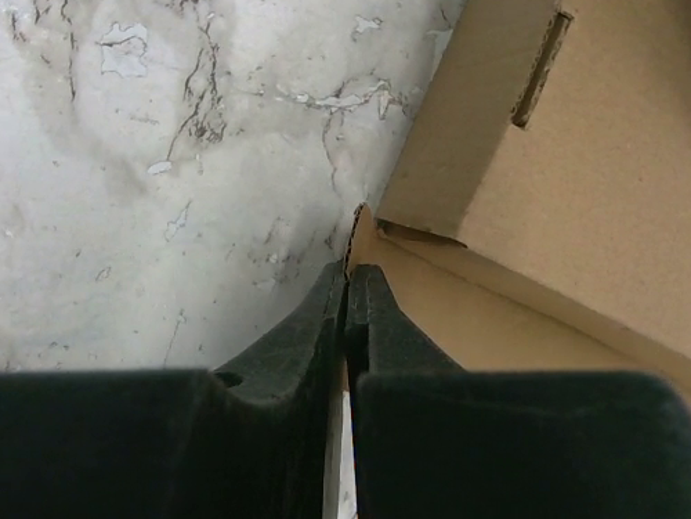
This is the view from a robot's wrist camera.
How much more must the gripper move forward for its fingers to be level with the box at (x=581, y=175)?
0.007 m
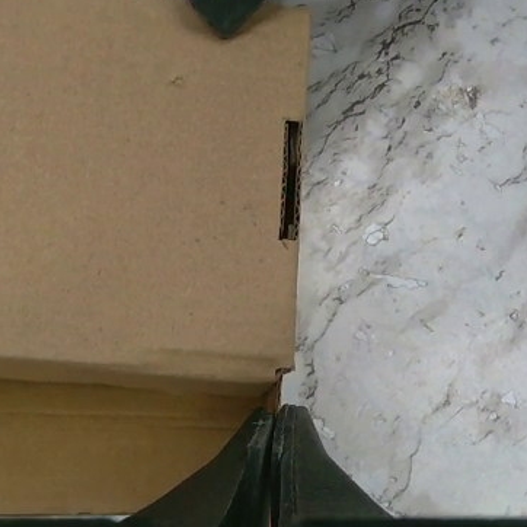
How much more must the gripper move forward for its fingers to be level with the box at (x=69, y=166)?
0.032 m
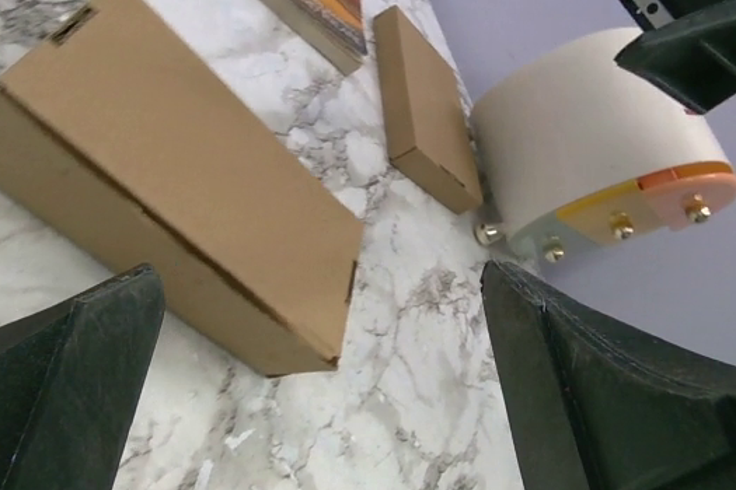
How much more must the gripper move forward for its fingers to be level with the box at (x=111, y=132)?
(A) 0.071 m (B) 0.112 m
A
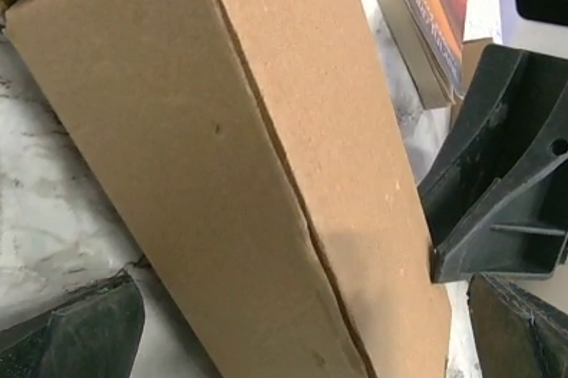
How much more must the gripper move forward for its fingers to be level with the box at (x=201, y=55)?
0.011 m
